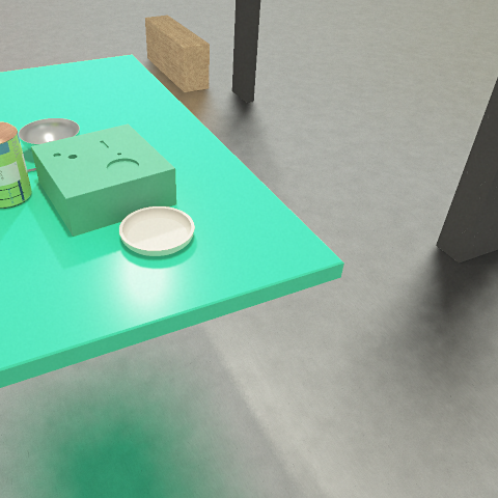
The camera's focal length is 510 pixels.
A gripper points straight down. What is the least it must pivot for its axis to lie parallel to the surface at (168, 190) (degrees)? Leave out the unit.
0
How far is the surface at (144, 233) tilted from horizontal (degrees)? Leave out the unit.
0
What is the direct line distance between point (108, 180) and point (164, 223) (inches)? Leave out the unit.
4
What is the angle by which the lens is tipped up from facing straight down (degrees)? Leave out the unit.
52
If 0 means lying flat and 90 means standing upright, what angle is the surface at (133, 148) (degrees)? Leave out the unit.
0
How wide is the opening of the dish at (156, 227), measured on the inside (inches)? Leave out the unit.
4
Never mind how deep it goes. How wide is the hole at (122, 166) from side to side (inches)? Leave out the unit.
2
